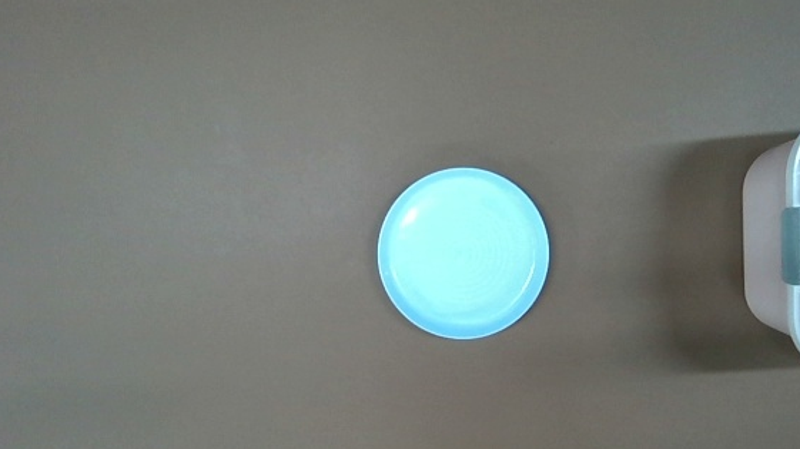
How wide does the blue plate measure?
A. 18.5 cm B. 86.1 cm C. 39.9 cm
A
